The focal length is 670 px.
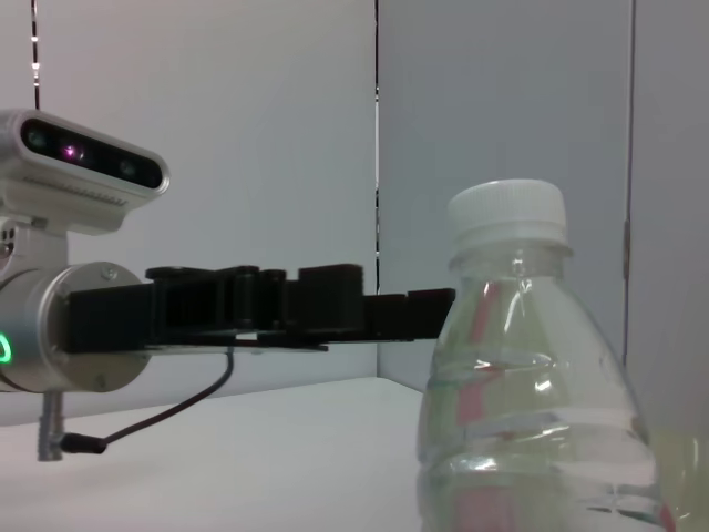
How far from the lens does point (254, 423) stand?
0.703 metres

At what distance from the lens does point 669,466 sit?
0.479 metres

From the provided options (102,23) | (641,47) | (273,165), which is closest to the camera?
(641,47)

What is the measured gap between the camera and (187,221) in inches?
30.66

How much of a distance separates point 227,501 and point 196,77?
478 mm

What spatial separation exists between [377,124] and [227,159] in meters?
0.204

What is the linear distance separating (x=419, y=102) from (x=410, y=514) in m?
0.481

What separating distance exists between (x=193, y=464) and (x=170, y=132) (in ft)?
1.228

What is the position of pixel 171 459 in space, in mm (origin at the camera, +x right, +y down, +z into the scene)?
(-170, 171, 602)

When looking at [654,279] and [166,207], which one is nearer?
[654,279]

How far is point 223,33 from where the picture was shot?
0.776 meters

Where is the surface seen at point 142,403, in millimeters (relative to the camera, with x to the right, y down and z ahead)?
(-252, 156, 775)

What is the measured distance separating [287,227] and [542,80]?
0.357 m

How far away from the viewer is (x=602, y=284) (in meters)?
0.571

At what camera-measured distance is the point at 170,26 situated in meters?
0.750

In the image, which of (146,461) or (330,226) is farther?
(330,226)

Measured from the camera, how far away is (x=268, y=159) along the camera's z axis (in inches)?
32.03

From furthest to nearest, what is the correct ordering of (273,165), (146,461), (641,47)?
(273,165), (146,461), (641,47)

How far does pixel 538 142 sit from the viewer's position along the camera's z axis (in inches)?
24.63

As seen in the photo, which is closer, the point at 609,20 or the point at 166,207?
the point at 609,20

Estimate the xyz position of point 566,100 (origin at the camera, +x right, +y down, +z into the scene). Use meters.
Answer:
(0.180, -0.147, 0.593)

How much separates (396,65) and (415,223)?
197mm

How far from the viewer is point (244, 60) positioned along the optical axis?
31.07 inches
